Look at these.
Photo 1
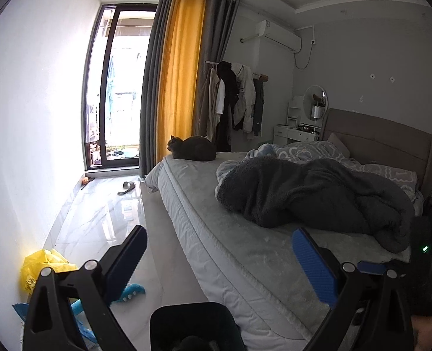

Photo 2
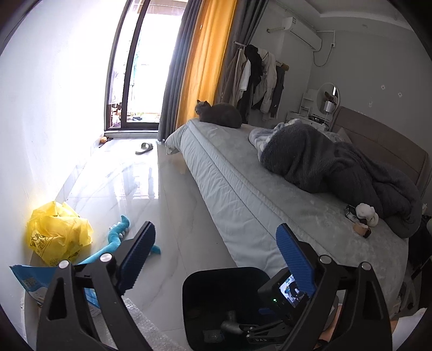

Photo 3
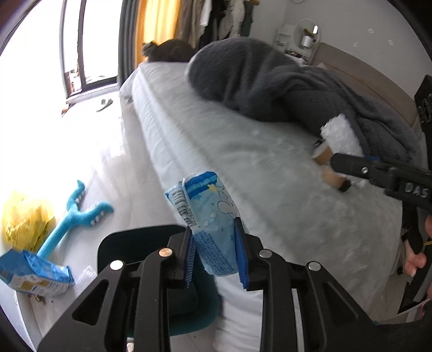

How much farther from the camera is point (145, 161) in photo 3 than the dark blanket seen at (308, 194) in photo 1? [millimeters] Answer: 301
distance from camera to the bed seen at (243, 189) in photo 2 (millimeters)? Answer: 502
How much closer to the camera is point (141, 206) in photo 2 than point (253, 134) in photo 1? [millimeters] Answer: 1421
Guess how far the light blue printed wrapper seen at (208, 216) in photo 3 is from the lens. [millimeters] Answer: 104
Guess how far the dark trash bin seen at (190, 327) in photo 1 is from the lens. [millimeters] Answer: 409
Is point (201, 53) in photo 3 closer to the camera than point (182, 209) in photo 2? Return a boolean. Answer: True
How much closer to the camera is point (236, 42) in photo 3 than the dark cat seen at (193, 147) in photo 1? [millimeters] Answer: 915
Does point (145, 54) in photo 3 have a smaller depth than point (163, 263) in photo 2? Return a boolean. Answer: False
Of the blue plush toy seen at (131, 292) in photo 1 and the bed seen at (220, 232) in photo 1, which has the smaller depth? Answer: bed
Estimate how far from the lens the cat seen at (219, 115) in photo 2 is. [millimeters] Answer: 1062
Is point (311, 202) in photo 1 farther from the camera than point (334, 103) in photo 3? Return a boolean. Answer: True
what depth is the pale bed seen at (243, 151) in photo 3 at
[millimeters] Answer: 254
